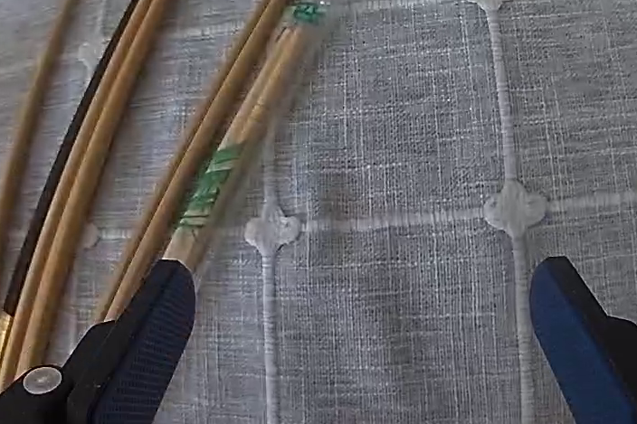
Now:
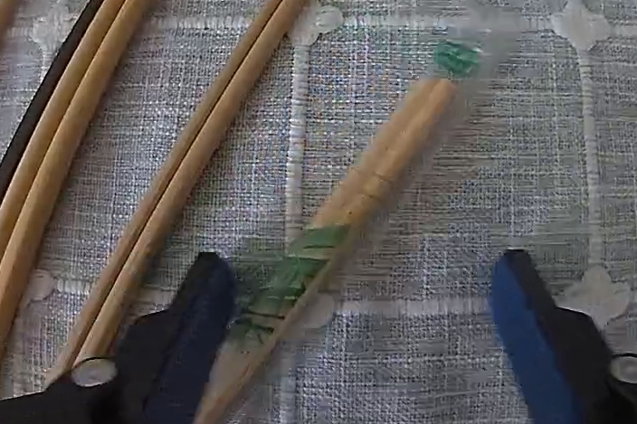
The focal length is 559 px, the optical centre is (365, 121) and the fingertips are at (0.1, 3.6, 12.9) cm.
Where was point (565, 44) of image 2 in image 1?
[475, 8]
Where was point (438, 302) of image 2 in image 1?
[380, 218]
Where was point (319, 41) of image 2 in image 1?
[285, 33]
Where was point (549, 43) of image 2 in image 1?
[462, 9]
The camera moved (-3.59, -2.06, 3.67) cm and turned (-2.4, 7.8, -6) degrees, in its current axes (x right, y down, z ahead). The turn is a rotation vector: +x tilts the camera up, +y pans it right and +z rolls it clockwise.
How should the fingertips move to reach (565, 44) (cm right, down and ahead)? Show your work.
Match in image 1: (475, 8)
Lens distortion: small
With the camera's turn undone = (475, 8) rotated by (2.4, -7.8, 6) degrees = (411, -6)
Parallax in x = 411 - 565 = -154 px
Pixels from centre = 411 - 365 = 46 px
Depth = (focal length * move right - pixels from centre * move ahead) / parallax = (559 * (-3.59) - 46 * 3.67) / (-154) = (-2006.81 - 168.82) / (-154) = -2175.63 / (-154) = 14.1 cm
Right of the camera ~ 5.4 cm
Down from the camera ~ -2.1 cm
From the fingertips = (right, down, depth) - fingertips = (5.4, -2.1, 14.1) - (0.1, 3.6, 12.9) = (5.3, -5.7, 1.2) cm
Would the fingertips close on that exact spot? no
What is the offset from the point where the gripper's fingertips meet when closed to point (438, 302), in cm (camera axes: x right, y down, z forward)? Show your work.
Match in image 1: (380, 218)
Lens distortion: small
With the camera's turn undone = (380, 218) rotated by (2.4, -7.8, 6) degrees = (295, 192)
Parallax in x = 295 - 438 = -143 px
Pixels from centre = 295 - 365 = -70 px
Depth = (focal length * move right - pixels from centre * move ahead) / parallax = (559 * (-3.59) - (-70) * 3.67) / (-143) = (-2006.81 - (-256.9)) / (-143) = -1749.91 / (-143) = 12.2 cm
Right of the camera ~ 1.7 cm
Down from the camera ~ 4.1 cm
From the fingertips = (right, down, depth) - fingertips = (1.7, 4.1, 12.2) - (0.1, 3.6, 12.9) = (1.6, 0.5, -0.7) cm
Would the fingertips close on that exact spot? yes
